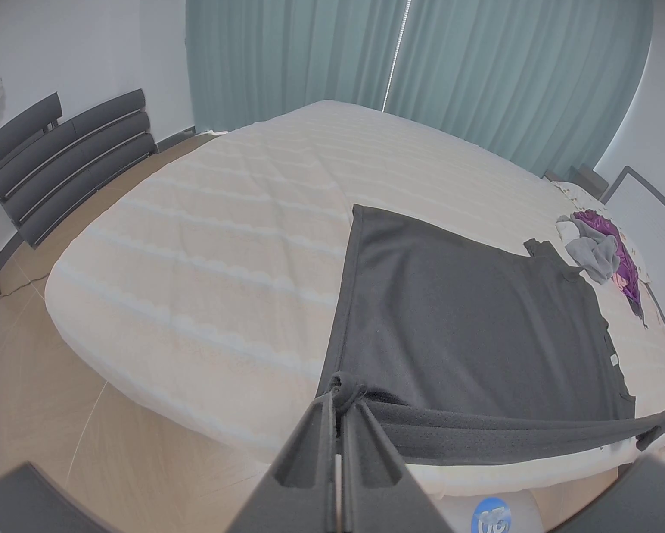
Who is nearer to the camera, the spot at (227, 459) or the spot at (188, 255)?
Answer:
spot at (188, 255)
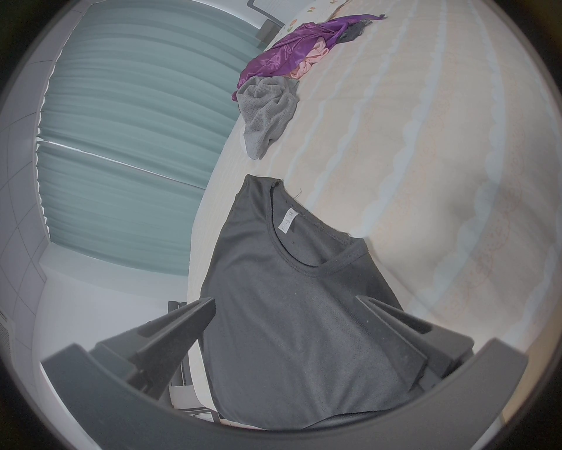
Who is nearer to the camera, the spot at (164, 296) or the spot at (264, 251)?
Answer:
spot at (264, 251)
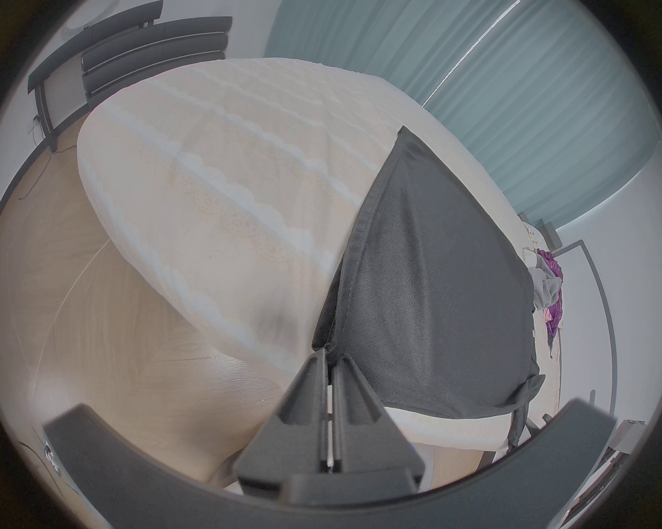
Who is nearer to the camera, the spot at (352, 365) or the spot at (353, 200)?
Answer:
spot at (352, 365)
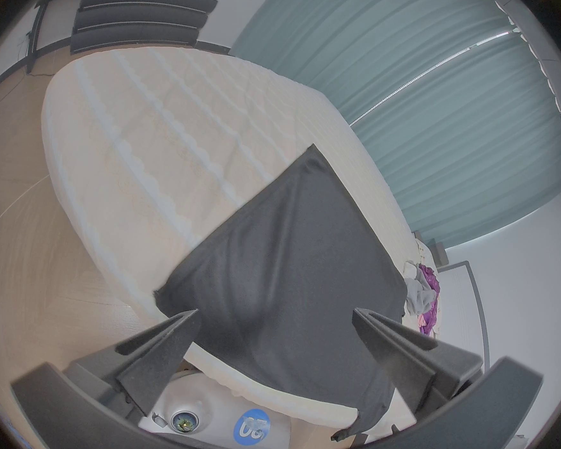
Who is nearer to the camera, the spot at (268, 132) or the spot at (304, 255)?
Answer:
spot at (304, 255)
